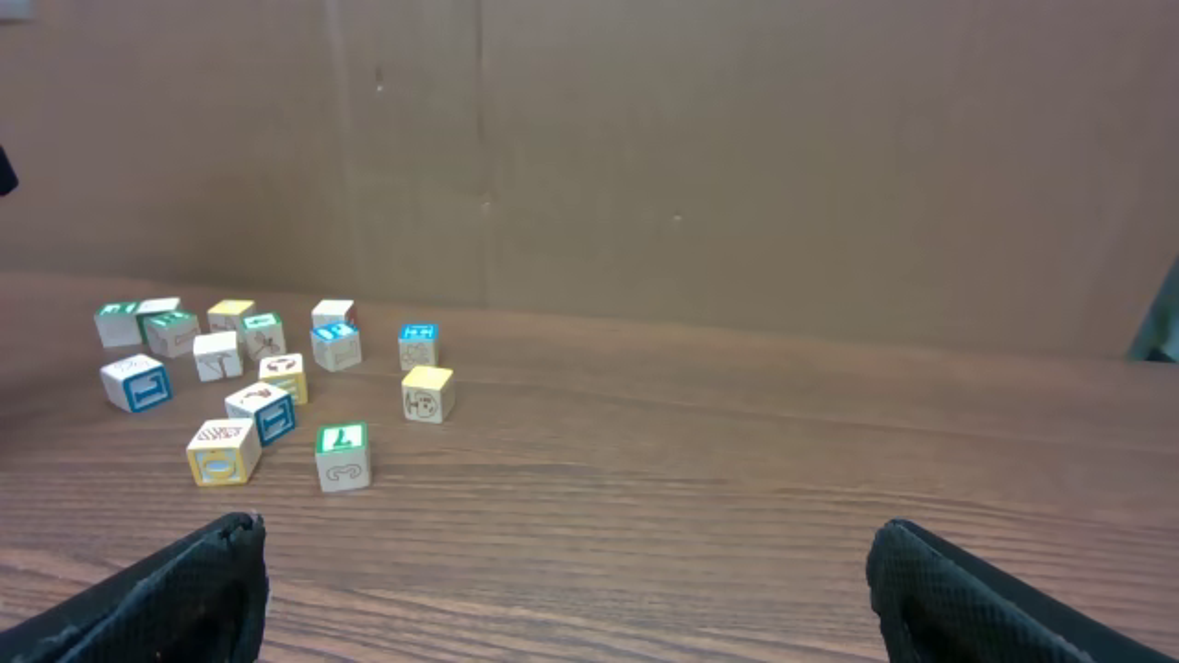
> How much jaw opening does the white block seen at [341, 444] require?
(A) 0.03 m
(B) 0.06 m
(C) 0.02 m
(A) 0.03 m
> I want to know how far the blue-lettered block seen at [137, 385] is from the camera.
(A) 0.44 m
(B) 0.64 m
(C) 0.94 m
(A) 0.44 m
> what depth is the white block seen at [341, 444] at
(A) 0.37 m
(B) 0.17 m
(A) 0.37 m
